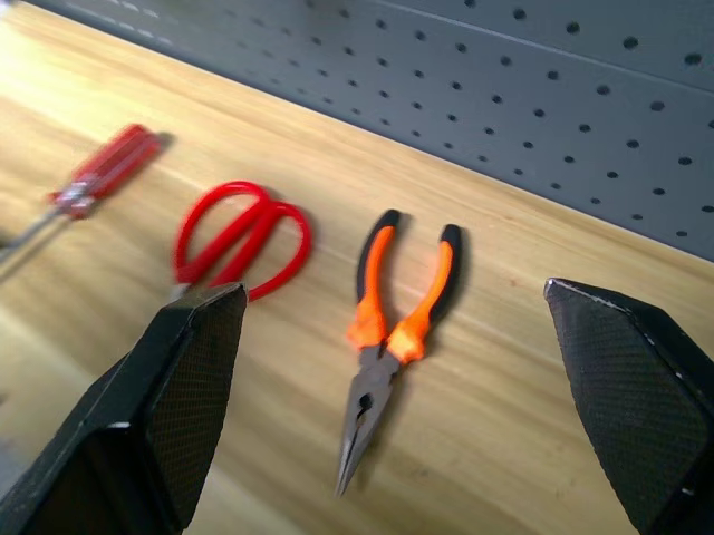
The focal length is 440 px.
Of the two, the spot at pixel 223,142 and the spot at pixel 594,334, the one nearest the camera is the spot at pixel 594,334.
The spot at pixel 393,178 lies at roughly 31.2 centimeters from the camera.
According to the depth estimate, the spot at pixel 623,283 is 25.9 centimeters from the camera.
